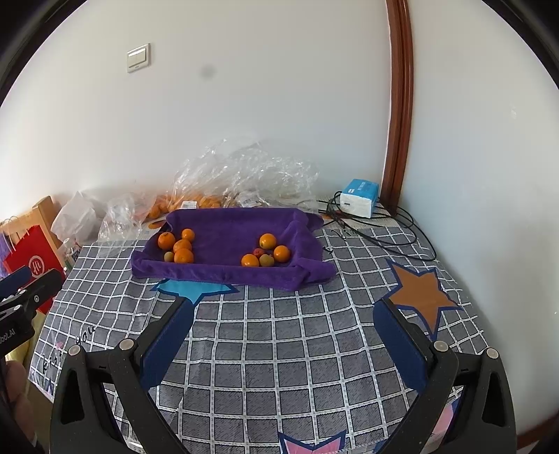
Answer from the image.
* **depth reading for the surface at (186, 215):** 51.6 cm.
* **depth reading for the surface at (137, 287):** 35.0 cm.
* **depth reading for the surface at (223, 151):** 58.4 cm.
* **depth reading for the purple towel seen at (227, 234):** 48.3 cm.
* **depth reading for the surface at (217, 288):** 36.3 cm.
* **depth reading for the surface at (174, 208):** 57.0 cm.
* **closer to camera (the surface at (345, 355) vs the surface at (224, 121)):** The surface at (345, 355).
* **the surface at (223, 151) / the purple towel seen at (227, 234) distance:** 27.3 cm.
